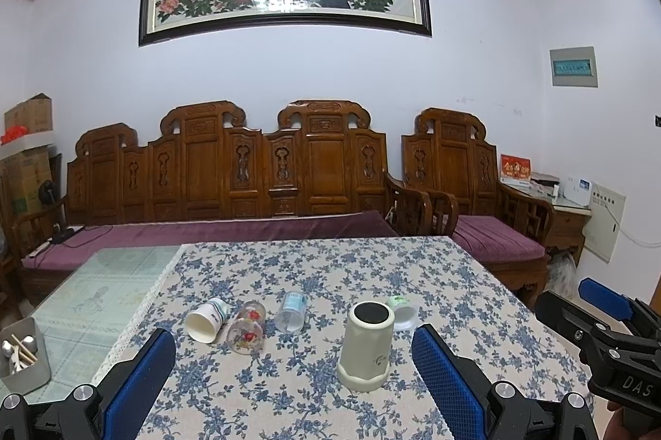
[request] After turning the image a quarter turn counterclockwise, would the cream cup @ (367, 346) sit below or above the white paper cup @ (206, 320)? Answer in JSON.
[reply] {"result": "above"}
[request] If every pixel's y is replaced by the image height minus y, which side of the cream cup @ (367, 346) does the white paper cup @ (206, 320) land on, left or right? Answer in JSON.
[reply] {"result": "left"}
